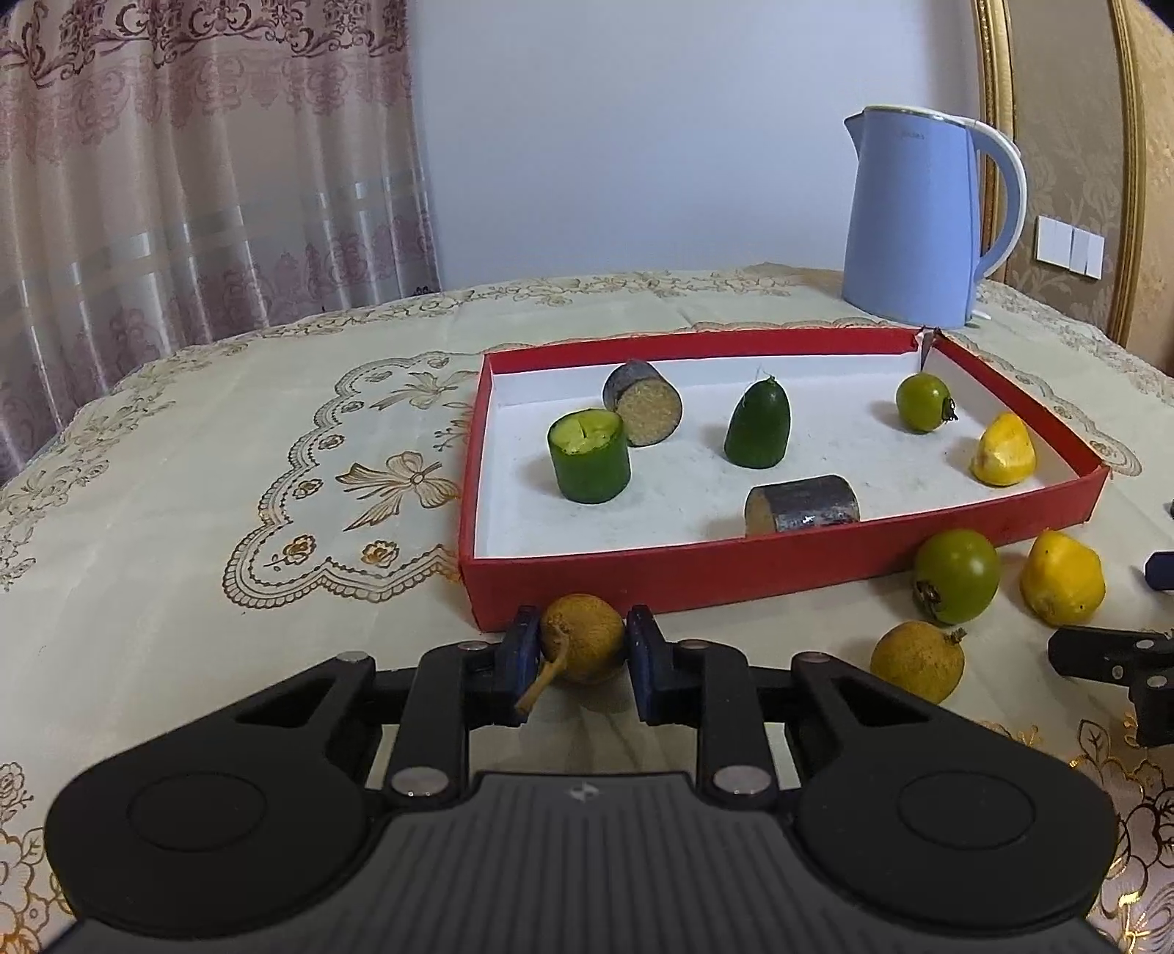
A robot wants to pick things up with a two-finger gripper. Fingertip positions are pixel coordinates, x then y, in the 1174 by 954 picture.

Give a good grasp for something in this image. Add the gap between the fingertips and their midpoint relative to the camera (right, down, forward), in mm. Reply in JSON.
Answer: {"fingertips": [[530, 482], [651, 475]], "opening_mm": 53, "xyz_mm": [3, -4, 242]}

